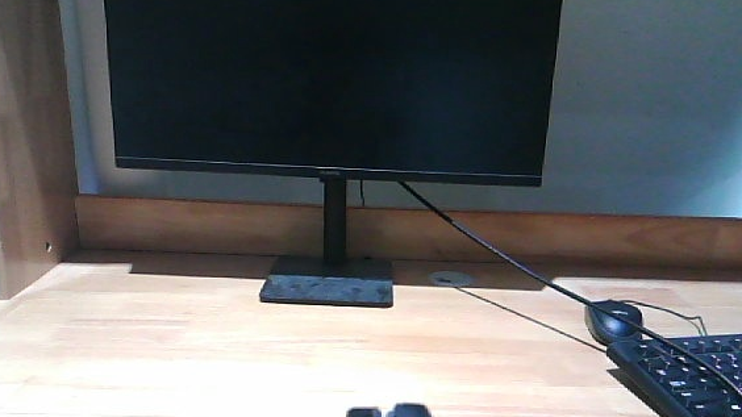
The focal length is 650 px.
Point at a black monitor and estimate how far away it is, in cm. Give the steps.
Position in the image: (333, 82)
Edge pixels: (115, 151), (544, 151)
Size in pixels = 544 - 115 = 429 px
Physical size ≈ 52.9 cm
Distance from the camera = focal length × physical size / size in pixels = 650 × 52.9 / 429 = 80.2 cm
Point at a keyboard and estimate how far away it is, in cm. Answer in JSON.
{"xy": [699, 390], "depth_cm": 59.8}
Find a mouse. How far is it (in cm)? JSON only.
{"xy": [612, 324], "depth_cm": 75.2}
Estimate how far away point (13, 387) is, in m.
0.60
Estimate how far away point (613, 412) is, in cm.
61.0
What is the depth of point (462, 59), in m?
0.78
